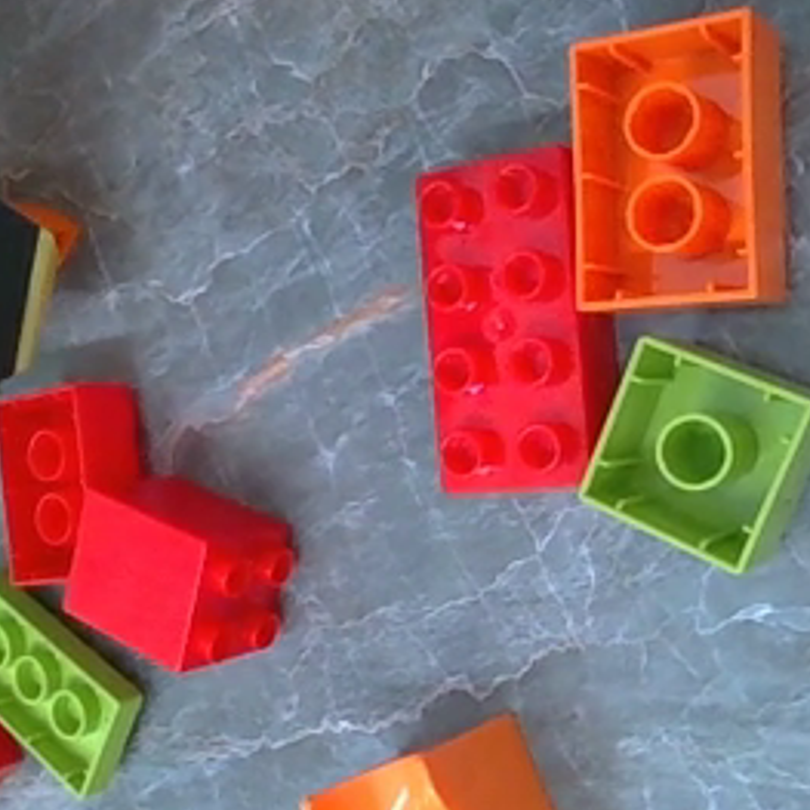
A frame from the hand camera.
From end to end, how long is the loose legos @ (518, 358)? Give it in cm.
6.2 cm
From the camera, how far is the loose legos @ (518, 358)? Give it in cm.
22.5 cm
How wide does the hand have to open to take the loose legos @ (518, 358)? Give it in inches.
1.4 in
